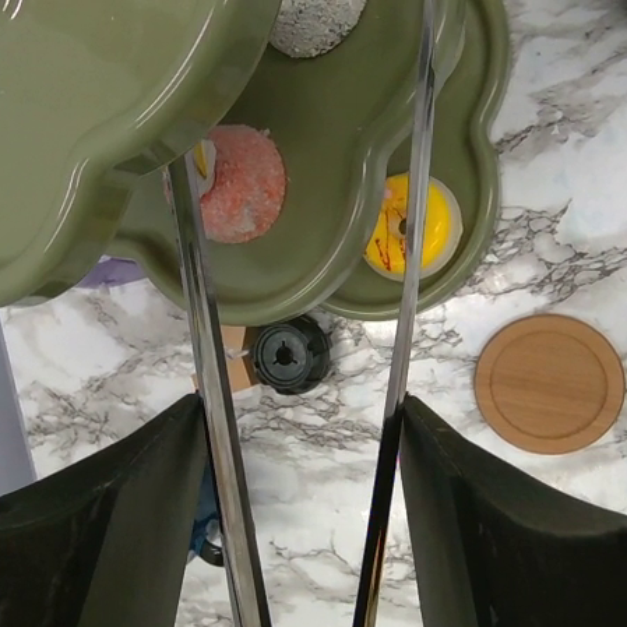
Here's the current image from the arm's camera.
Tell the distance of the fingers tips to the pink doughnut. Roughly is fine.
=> 13 cm
